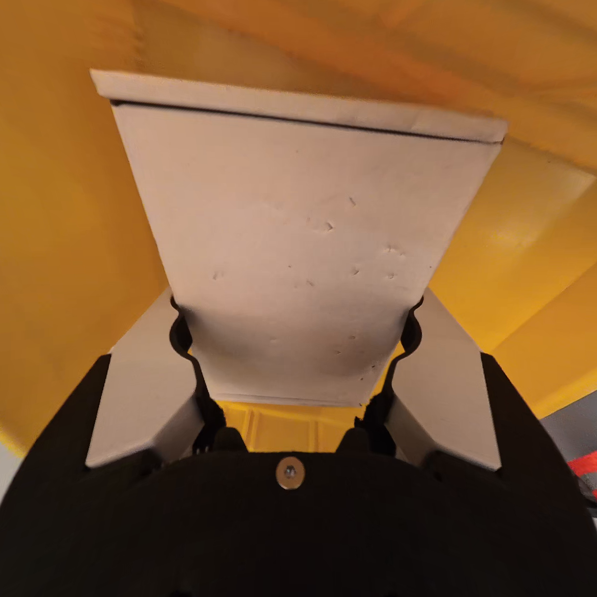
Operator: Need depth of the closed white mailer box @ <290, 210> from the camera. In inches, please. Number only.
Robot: 3.2
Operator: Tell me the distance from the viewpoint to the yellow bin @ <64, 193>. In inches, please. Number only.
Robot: 3.4
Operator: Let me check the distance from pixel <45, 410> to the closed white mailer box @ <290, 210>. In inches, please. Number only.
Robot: 5.2
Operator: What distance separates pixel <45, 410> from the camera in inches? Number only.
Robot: 4.2
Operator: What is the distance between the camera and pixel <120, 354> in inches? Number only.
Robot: 3.3
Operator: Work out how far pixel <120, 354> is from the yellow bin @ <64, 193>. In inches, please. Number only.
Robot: 2.3
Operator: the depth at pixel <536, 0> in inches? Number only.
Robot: 3.6
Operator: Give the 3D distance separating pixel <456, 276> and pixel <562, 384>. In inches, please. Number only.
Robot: 3.7
